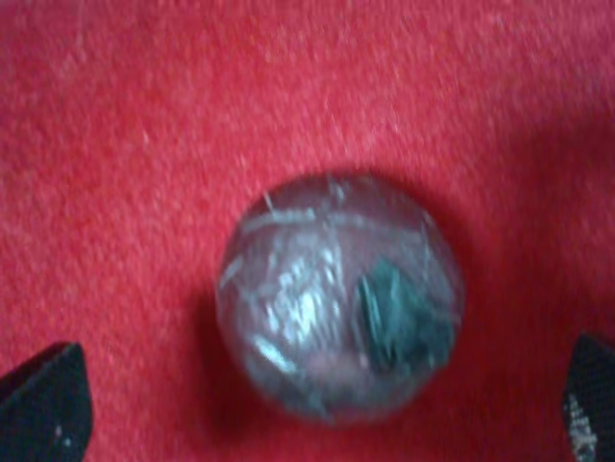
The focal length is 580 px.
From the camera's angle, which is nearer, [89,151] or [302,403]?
[302,403]

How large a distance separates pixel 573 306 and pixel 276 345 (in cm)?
10.9

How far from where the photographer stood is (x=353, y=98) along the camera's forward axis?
17.3 cm

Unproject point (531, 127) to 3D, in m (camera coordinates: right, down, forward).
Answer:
(0.069, -0.031, 0.179)

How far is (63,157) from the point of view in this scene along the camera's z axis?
16.7 cm

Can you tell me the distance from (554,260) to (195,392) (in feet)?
0.387

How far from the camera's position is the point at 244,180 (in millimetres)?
173

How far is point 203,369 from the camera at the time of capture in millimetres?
177

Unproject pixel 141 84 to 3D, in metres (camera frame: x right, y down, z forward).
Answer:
(-0.047, -0.041, 0.167)

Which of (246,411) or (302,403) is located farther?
(246,411)

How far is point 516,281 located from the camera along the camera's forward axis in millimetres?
184

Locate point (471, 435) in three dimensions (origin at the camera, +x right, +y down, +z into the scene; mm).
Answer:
(52, 66, 187)

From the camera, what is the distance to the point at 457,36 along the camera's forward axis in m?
0.174

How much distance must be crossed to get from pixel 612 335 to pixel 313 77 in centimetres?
12.4

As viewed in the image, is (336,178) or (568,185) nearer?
(336,178)

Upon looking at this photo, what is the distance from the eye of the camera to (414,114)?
0.575 feet

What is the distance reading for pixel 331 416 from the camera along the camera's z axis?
134 millimetres

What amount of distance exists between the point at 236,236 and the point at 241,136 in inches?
1.85

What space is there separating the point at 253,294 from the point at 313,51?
0.080m

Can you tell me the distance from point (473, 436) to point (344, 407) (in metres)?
0.075

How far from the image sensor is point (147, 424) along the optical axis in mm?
177
